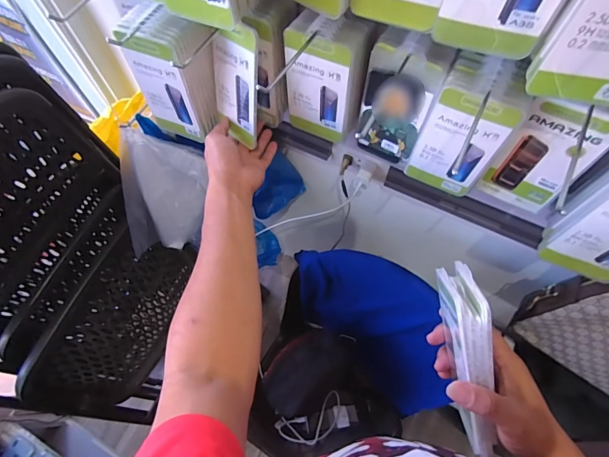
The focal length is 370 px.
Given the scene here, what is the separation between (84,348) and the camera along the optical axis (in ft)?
2.48

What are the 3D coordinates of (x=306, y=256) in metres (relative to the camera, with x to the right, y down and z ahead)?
(0.001, 0.058, 0.753)

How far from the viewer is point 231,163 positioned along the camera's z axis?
18.91 inches

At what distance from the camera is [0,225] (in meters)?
0.67

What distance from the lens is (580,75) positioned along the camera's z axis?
31.0 cm

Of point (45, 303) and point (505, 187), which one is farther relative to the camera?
point (45, 303)

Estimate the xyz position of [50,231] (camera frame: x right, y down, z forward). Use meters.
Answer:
(-0.546, 0.008, 0.760)

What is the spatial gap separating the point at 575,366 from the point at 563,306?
0.19m

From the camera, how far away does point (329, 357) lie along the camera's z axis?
0.81m

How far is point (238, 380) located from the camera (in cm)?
33.9

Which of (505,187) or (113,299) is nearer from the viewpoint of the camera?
(505,187)

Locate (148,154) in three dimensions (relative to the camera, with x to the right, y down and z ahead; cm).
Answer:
(-29.7, -14.0, 68.2)

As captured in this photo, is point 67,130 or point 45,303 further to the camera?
point 45,303

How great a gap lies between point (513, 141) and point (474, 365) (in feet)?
0.89

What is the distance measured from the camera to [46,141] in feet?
2.12

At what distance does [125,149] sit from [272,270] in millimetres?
918

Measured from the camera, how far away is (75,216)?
0.79 m

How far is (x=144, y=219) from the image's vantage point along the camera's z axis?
2.538ft

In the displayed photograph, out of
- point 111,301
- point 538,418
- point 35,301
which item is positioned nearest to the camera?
point 538,418

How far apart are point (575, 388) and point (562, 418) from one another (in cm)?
9.1

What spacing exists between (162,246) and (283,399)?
44.7 cm

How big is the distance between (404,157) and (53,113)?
1.887ft

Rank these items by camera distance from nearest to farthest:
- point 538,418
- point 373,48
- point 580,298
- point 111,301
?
point 538,418 < point 373,48 < point 580,298 < point 111,301
